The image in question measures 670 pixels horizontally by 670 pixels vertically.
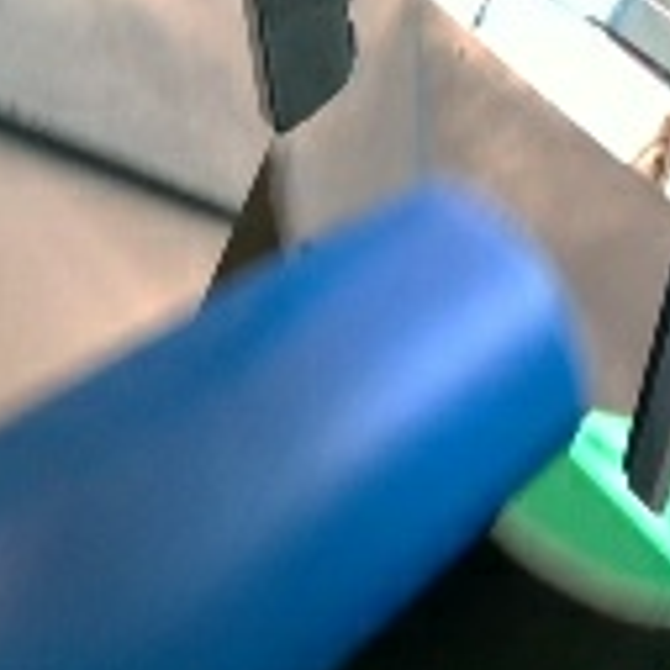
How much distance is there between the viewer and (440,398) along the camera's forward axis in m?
0.123

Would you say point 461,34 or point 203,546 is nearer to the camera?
point 203,546

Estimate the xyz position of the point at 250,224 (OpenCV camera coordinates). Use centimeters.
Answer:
(-1.8, -1.8, 18.9)

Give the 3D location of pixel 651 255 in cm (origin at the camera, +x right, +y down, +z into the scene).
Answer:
(22.4, -4.2, 56.6)

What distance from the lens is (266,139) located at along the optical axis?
1.556 ft

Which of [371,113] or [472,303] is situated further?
[371,113]

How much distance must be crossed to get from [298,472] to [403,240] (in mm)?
43

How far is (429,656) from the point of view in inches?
6.14

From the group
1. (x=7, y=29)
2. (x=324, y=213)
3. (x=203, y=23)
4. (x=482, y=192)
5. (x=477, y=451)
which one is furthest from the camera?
(x=482, y=192)

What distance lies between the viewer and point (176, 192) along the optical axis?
41.2 centimetres

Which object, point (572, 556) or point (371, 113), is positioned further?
point (371, 113)

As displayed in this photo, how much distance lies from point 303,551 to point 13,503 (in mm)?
35

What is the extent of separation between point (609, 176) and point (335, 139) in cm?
20.6

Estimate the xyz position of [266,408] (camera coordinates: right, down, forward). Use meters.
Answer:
(-0.009, 0.008, 0.114)

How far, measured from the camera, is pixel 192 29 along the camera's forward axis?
0.437 metres

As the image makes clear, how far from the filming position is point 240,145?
0.455 meters

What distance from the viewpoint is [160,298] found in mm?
312

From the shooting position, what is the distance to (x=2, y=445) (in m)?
0.108

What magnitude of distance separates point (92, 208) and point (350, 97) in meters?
0.269

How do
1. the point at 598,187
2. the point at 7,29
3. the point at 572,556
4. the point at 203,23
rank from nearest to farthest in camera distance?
the point at 572,556 < the point at 7,29 < the point at 203,23 < the point at 598,187

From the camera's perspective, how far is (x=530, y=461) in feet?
0.429

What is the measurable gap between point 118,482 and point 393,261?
2.07 inches

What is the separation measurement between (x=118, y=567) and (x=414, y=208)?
0.074 m
